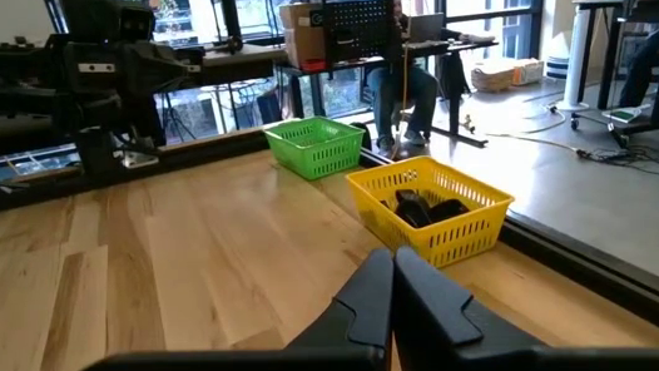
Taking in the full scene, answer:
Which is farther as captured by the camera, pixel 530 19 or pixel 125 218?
pixel 530 19

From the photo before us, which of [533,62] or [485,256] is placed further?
[533,62]

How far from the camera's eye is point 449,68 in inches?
129.52

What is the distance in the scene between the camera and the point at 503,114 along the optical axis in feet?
12.398

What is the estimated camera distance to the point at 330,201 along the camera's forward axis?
0.539 m

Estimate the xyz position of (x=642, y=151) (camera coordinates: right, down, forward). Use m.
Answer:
(2.159, -0.239, 2.659)

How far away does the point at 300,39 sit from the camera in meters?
2.373

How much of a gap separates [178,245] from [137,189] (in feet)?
0.757

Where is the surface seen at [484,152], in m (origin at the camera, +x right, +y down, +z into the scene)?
(1.159, -0.247, 2.979)

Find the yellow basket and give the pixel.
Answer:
(430, 213)

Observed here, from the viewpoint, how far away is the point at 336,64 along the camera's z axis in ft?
8.130

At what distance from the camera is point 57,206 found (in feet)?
2.075

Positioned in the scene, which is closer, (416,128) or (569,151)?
(569,151)

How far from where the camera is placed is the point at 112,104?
643mm

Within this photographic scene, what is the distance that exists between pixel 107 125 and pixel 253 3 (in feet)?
11.252

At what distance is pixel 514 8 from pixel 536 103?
1458mm

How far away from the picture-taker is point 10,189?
0.642 meters

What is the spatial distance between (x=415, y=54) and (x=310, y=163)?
7.713 ft
